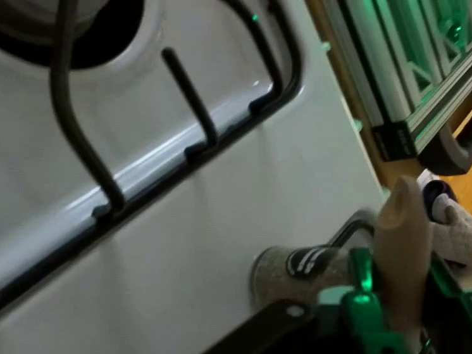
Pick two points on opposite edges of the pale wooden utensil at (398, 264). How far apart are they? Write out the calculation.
Actual size ~ 1.7 cm
Endpoints: (375, 262), (429, 267)
Size in pixels = sqrt((429 - 375)**2 + (267 - 262)**2) = 54 px
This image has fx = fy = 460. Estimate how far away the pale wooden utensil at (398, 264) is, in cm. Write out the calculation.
Depth = focal length * actual size / size in pixels = 460 * 1.7 / 54 = 14.5 cm
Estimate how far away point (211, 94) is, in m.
0.283
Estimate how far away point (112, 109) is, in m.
0.243
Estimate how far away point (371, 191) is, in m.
0.365
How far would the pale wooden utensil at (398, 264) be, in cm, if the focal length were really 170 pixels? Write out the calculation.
Depth = focal length * actual size / size in pixels = 170 * 1.7 / 54 = 5.4 cm
